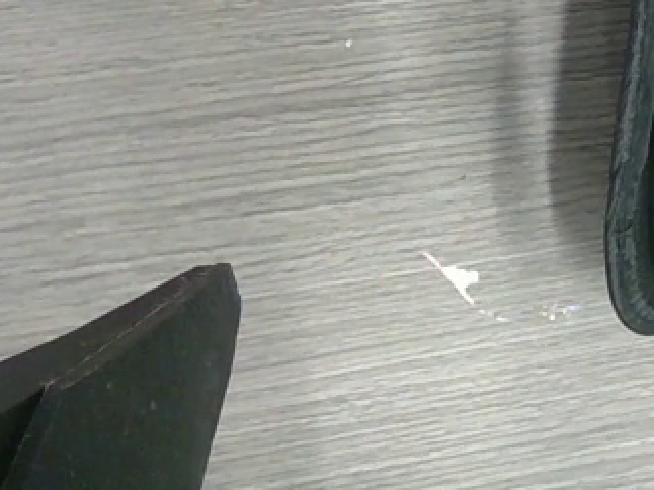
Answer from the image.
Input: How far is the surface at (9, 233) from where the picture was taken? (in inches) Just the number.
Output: 11.2
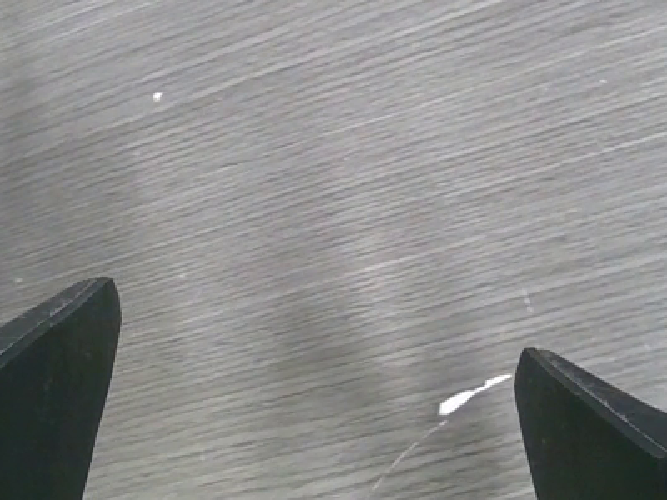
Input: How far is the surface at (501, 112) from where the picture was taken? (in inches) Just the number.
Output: 10.2
